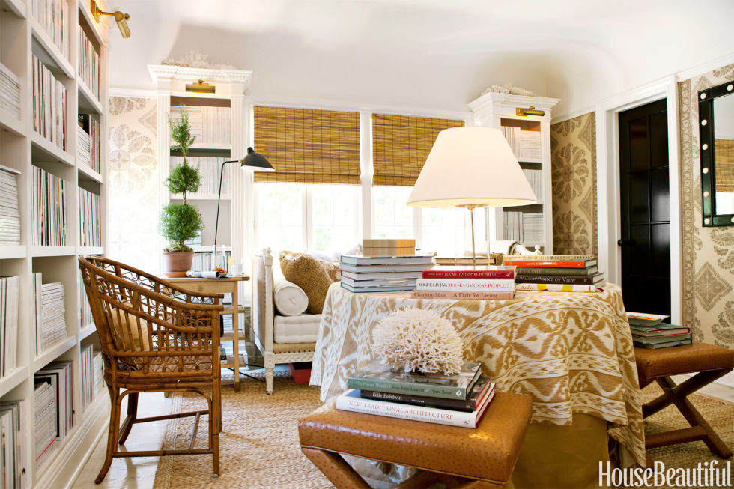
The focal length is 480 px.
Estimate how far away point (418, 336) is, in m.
1.144
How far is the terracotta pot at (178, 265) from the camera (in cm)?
310.7
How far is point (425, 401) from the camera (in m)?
1.087
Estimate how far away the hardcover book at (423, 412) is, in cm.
108.2
